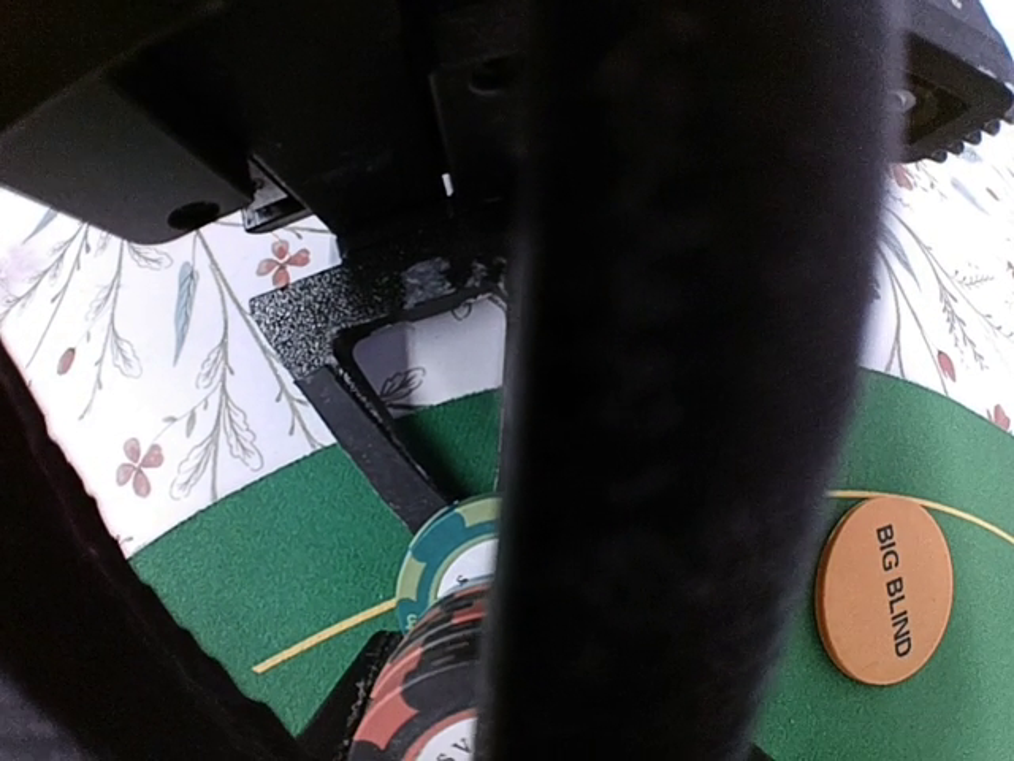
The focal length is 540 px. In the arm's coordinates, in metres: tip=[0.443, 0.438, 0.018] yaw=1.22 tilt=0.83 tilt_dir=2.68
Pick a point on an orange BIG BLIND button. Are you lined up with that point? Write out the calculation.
Orange BIG BLIND button: pixel (884, 577)
Going straight down, the gripper lands at: (513, 649)
Offset right in the picture ≈ 0.092 m
Offset up in the picture ≈ 0.005 m
Picture right, in the arm's axes = (cos(yaw), sin(yaw)) = (cos(1.22), sin(1.22)) = (0.344, 0.939)
Picture up, in the arm's axes = (-sin(yaw), cos(yaw)) = (-0.939, 0.344)
Move = offset right × picture right + offset up × picture up = 0.092 × (0.344, 0.939) + 0.005 × (-0.939, 0.344) = (0.027, 0.088) m
Target = tip + move = (0.443, 0.438) + (0.027, 0.088) = (0.470, 0.526) m
Distance to move = √(0.027² + 0.088²) = 0.092 m
Lined up (within 0.02 m)? 0.092 ≥ 0.02, so no
